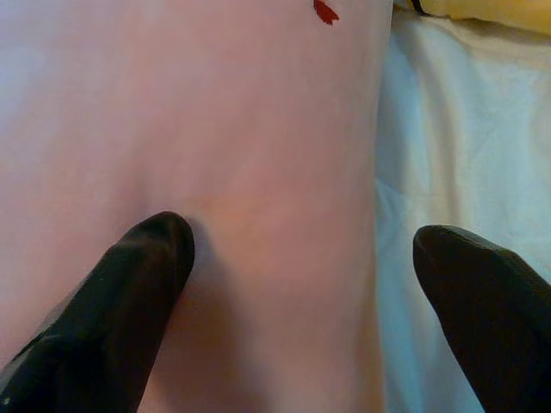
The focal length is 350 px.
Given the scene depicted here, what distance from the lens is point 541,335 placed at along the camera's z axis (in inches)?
2.31

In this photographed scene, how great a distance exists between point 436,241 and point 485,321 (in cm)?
2.7

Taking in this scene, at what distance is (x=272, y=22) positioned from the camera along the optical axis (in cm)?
12.3

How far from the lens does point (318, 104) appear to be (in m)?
0.125

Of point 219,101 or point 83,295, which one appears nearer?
point 83,295

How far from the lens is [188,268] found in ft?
0.341

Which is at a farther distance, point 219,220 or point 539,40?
point 539,40

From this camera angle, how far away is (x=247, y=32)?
0.118 m

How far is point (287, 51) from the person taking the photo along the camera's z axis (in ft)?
0.397

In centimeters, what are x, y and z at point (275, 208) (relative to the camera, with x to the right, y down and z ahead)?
(0.1, 0.2, 11.0)

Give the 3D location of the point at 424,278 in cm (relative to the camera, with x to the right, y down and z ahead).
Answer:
(4.4, 2.2, 10.1)

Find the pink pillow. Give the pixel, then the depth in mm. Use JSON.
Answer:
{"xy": [215, 113], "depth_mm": 109}

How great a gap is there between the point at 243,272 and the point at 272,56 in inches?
2.84

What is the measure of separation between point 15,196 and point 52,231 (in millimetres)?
12

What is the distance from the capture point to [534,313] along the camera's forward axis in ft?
0.200

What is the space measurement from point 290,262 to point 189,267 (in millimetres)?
31

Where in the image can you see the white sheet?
[448, 128]

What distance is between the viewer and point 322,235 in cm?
11.6
